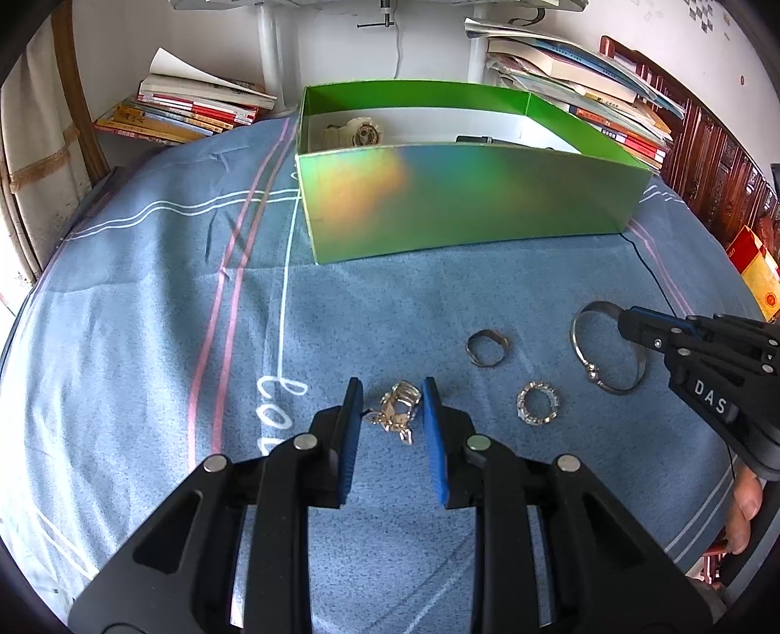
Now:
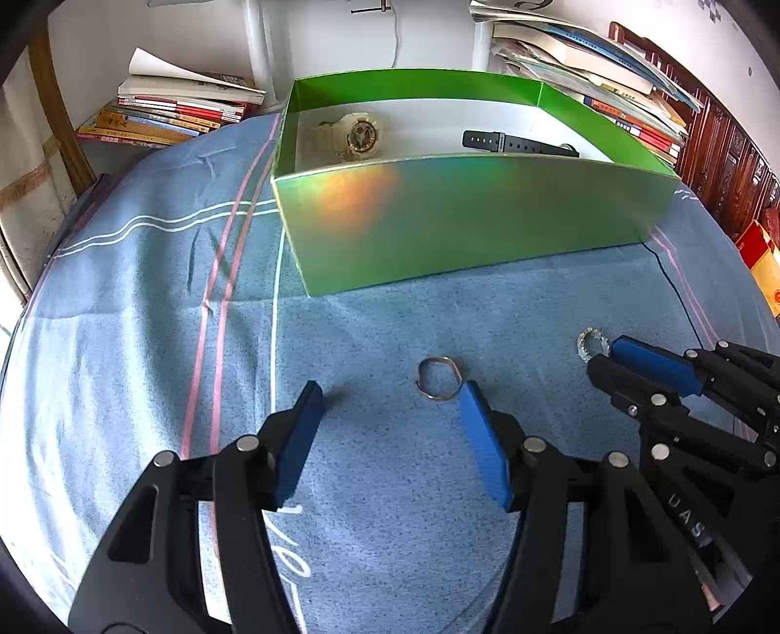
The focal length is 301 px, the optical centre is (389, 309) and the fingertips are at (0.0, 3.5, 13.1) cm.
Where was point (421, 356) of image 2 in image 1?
[412, 310]
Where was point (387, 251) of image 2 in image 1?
[388, 227]
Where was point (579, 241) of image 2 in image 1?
[557, 227]
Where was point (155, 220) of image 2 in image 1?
[174, 205]
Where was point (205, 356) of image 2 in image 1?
[220, 312]
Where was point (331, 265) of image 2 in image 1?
[340, 236]
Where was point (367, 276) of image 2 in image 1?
[368, 248]
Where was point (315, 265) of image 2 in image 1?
[326, 235]
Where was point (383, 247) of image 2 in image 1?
[382, 221]
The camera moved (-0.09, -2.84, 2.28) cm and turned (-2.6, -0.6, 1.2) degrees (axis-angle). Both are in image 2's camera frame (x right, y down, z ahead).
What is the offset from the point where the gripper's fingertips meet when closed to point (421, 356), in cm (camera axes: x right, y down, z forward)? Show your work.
Match in image 1: (412, 310)
Lens distortion: small
With the camera's turn undone = (412, 310) rotated by (2.6, 0.6, -1.2) degrees = (415, 296)
Shift in y = 296 − 356 = -60 px
Pixels from centre = 296 − 309 = -13 px
Depth = (focal length × move down − pixels from centre × move ahead) / shift = (301 × (-2.84) − (-13) × 2.28) / (-60) = (-854.84 − (-29.64)) / (-60) = -825.2 / (-60) = 13.8 cm
Right of the camera = (x − centre x) × depth / focal length = (421 − 389) × 13.8 / 301 = 1.5 cm
Down from the camera = (y − centre y) × depth / focal length = (356 − 309) × 13.8 / 301 = 2.2 cm
Offset = (right, down, depth) − fingertips = (1.5, 2.2, 13.8) − (0.0, 3.5, 13.1) = (1.5, -1.3, 0.7) cm
Would closing now pinch that exact spot? maybe
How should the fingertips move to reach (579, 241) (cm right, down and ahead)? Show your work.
Match in image 1: (557, 227)
Lens distortion: too large to triangulate
Depth by eye ≈ 16.6 cm
Right of the camera ≈ 12.6 cm
Down from the camera ≈ -4.5 cm
Offset = (right, down, depth) − fingertips = (12.6, -4.5, 16.6) − (0.0, 3.5, 13.1) = (12.6, -8.0, 3.5) cm
Would closing now pinch that exact spot? no
